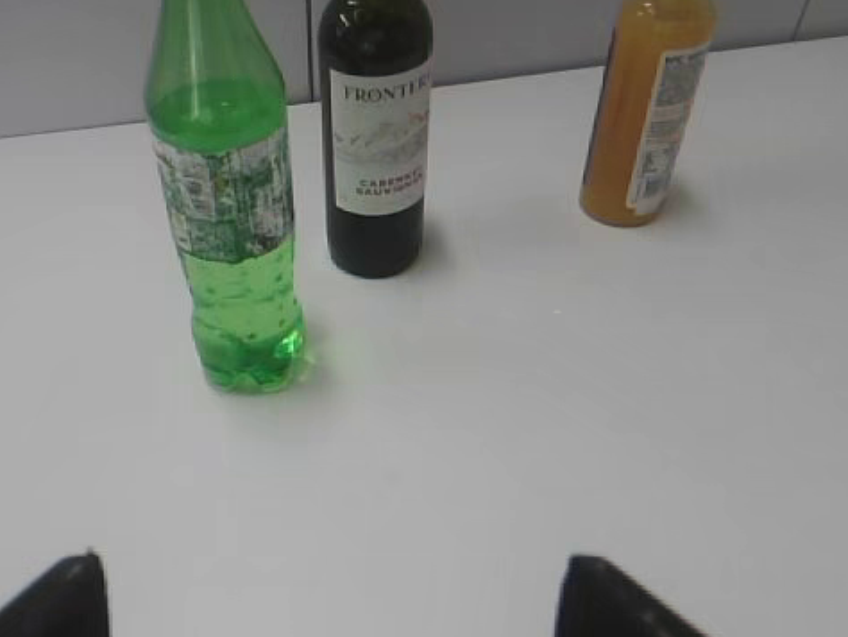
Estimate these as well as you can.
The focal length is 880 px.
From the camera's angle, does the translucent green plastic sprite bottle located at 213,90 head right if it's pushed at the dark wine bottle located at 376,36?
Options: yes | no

yes

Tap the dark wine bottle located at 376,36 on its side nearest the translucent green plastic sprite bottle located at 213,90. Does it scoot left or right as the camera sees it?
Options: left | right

right

